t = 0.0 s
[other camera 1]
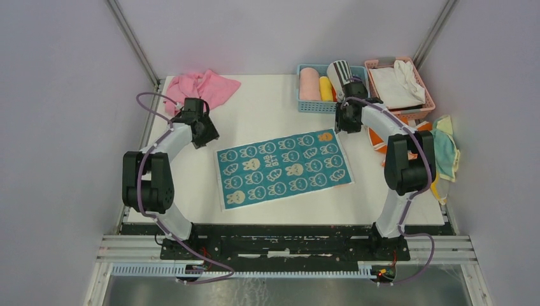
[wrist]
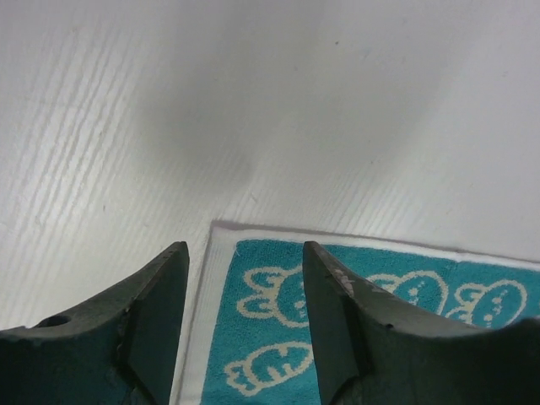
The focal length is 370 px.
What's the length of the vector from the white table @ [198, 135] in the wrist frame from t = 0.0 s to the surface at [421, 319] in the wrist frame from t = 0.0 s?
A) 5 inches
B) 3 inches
A)
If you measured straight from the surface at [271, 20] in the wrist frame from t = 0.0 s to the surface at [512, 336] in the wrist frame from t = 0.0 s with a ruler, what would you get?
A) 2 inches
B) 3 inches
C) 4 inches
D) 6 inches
D)
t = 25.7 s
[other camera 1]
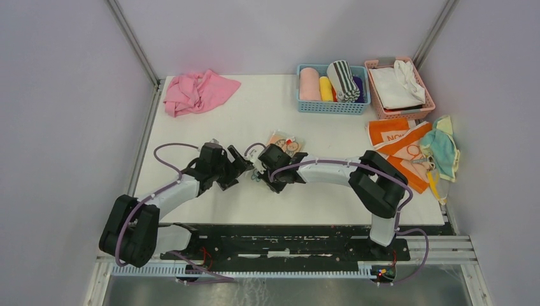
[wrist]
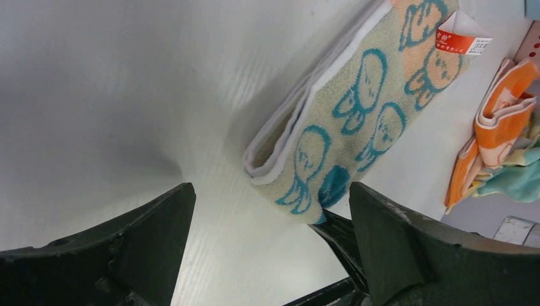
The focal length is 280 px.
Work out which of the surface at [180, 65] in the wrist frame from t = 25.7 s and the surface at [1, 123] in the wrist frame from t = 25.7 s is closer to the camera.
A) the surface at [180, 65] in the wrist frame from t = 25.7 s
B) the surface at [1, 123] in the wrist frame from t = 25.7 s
B)
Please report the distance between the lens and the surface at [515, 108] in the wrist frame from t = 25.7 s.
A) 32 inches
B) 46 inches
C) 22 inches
C)
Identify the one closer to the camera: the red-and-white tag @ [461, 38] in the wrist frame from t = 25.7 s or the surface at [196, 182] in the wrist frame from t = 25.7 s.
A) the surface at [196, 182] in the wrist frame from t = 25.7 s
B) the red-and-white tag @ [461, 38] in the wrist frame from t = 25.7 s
A)
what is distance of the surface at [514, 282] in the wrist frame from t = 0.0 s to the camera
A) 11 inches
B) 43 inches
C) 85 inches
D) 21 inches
A)
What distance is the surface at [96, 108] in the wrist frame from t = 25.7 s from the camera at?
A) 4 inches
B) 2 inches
A)
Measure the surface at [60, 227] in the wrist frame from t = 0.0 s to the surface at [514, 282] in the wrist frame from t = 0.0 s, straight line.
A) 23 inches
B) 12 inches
B)
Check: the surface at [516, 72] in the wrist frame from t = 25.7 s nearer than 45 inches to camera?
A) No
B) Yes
B)
